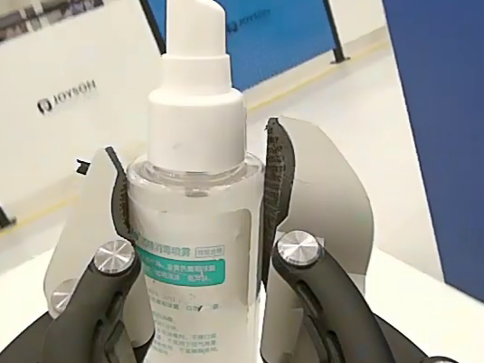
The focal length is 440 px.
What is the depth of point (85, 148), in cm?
286.0
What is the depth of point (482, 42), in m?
0.474
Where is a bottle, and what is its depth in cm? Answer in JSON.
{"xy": [194, 190], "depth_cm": 10.2}
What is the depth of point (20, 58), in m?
2.611
